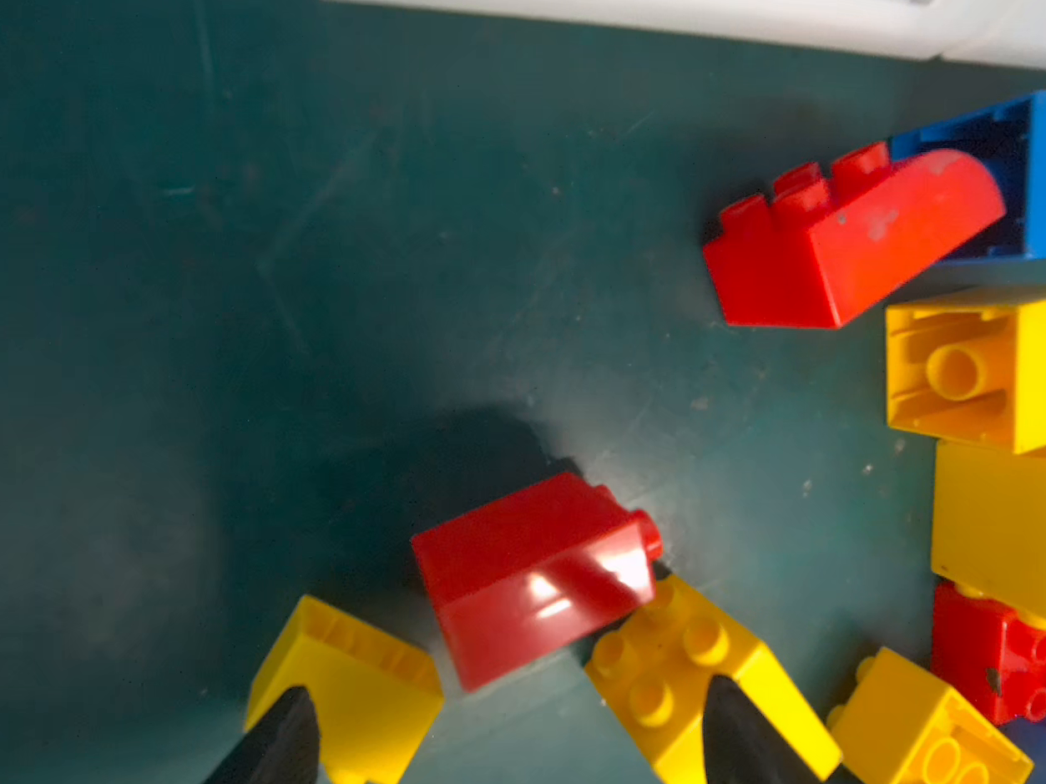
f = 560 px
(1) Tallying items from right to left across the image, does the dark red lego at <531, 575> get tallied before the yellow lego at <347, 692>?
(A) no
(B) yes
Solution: B
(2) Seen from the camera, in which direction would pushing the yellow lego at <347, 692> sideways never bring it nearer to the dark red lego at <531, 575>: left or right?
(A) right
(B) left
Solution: B
